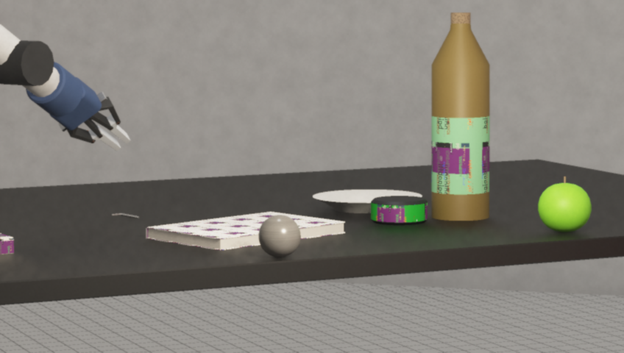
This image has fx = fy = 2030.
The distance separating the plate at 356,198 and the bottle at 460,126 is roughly 0.29 meters.
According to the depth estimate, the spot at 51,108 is 3.07 meters from the camera.
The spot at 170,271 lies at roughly 2.61 meters from the camera.
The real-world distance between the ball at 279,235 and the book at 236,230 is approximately 0.18 meters.
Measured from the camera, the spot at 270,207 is 3.23 meters away.
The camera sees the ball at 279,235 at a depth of 2.68 meters.
